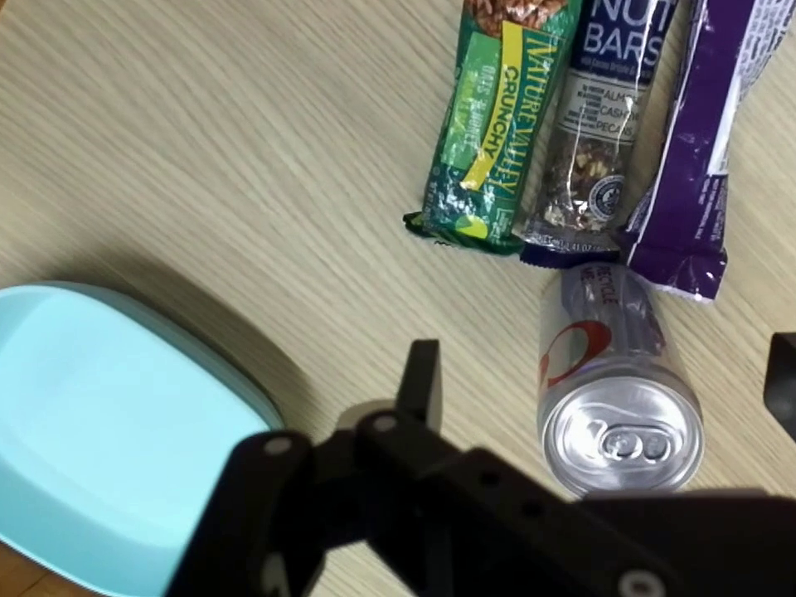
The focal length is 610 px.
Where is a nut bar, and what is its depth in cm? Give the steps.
Position in the image: (623, 26)
Endpoints: (555, 120), (634, 139)
Size in pixels = sqrt((634 - 555)**2 + (139 - 120)**2) = 81 px
True size ~ 3.2 cm
Depth = focal length * true size / size in pixels = 610 * 3.2 / 81 = 24.1 cm
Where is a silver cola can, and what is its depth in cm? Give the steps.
Position in the image: (619, 415)
Endpoints: (539, 381), (679, 374)
Size in pixels = sqrt((679 - 539)**2 + (381 - 374)**2) = 140 px
True size ~ 4.6 cm
Depth = focal length * true size / size in pixels = 610 * 4.6 / 140 = 20.0 cm
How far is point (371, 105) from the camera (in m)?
0.265
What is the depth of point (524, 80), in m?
0.231
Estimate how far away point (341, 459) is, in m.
0.114
